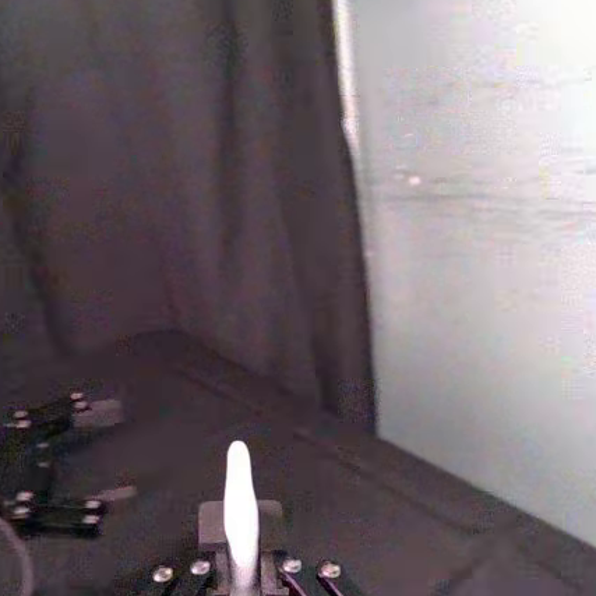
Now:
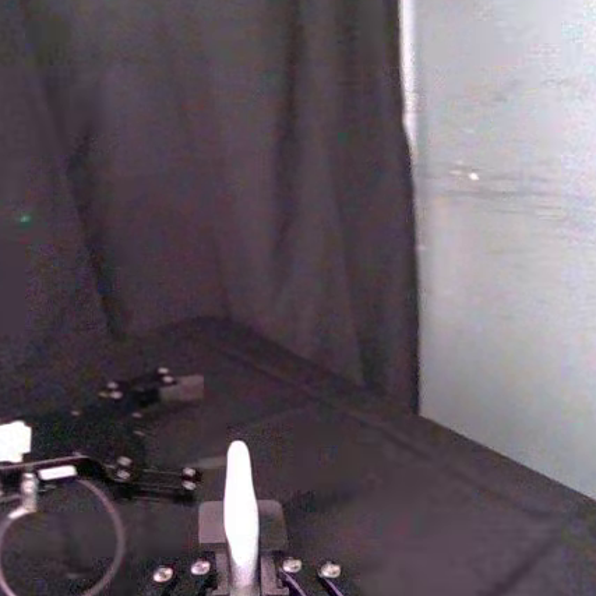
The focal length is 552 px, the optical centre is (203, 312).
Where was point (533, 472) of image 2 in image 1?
[469, 485]
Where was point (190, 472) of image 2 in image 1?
[94, 505]
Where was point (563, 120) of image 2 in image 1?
[497, 122]
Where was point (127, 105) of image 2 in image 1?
[61, 115]
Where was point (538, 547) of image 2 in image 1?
[468, 566]
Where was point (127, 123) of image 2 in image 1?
[62, 134]
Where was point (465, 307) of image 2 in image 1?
[414, 312]
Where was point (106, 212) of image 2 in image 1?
[45, 226]
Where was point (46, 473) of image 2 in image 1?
out of view
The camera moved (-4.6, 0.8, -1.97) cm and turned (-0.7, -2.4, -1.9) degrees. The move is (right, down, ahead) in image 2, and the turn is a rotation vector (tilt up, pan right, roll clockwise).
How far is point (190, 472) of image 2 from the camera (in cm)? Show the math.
Match in image 1: (94, 505)
Lens distortion: small
Corrected for the turn = (94, 505) rotated by (0.7, 2.4, 1.9) degrees = (112, 493)
Disparity in x = 112 - 190 = -78 px
Pixels from centre = 112 - 203 = -91 px
Depth = (focal length * move right - pixels from centre * move ahead) / disparity = (552 * (-4.6) - (-91) * (-1.97)) / (-78) = (-2539.2 - 179.27) / (-78) = -2718.47 / (-78) = 34.9 cm
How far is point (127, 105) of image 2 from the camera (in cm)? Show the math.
Match in image 1: (61, 115)
Lens distortion: small
Corrected for the turn = (61, 115) rotated by (0.7, 2.4, 1.9) degrees = (91, 105)
Disparity in x = 91 - 127 = -36 px
Pixels from centre = 91 - 203 = -112 px
Depth = (focal length * move right - pixels from centre * move ahead) / disparity = (552 * (-4.6) - (-112) * (-1.97)) / (-36) = (-2539.2 - 220.64) / (-36) = -2759.84 / (-36) = 76.7 cm
